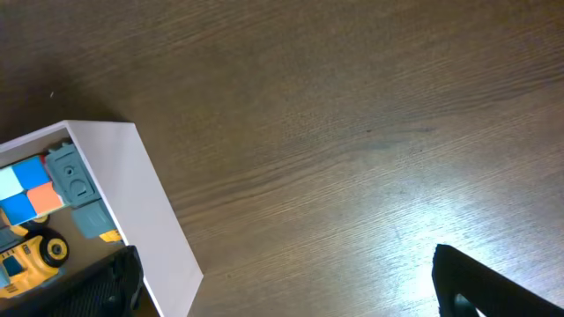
forward TCP travel left to the two-by-two colour cube	141 millimetres.
the yellow toy vehicle at 33,260 separation from fingertips	303 millimetres.
fingertip-to-two-by-two colour cube lateral offset	223 millimetres to the left.
